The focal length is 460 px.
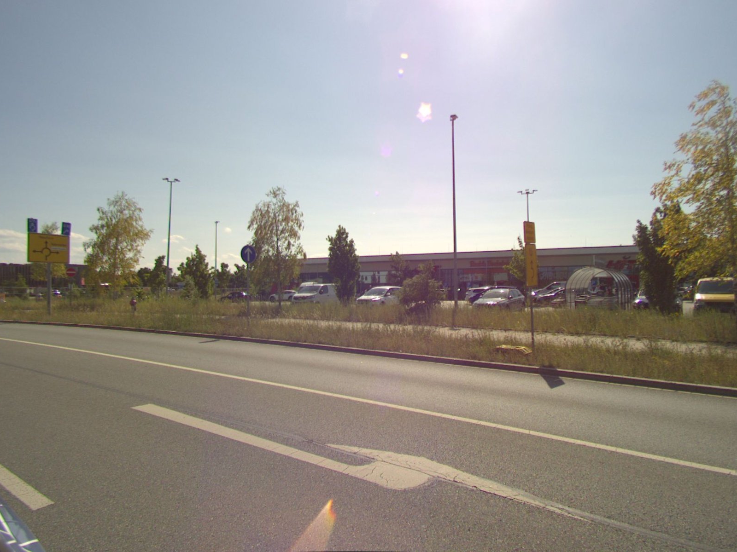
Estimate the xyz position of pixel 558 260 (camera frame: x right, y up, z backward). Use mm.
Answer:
(25839, 2135, -63112)

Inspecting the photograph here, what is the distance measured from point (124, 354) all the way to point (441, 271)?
6079cm

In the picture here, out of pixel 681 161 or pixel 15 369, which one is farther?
pixel 681 161

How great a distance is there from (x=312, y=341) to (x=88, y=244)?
2507 cm

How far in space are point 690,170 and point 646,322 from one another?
170 inches

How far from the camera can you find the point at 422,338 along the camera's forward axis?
1220cm

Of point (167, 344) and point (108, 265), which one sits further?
point (108, 265)

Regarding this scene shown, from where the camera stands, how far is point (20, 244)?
2109 cm

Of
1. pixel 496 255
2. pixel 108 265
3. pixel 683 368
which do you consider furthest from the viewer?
pixel 496 255

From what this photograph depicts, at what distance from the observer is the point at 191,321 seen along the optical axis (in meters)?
16.1

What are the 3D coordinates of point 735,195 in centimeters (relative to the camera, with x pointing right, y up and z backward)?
(954, 205, -1222)

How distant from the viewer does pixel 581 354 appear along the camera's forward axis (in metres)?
9.56

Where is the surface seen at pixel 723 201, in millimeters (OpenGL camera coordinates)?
(9031, 1848, -11961)

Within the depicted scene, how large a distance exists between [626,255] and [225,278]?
5519 cm

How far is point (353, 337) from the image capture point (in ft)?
39.6

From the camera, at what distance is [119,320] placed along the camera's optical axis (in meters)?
16.9

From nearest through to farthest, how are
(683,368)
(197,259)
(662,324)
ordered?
(683,368) → (662,324) → (197,259)

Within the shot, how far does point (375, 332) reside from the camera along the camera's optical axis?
13.1m

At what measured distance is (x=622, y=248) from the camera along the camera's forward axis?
56.5 m

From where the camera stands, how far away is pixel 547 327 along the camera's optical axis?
14049 mm

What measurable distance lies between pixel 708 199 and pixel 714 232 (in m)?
0.94

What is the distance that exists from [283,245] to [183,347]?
13152 millimetres
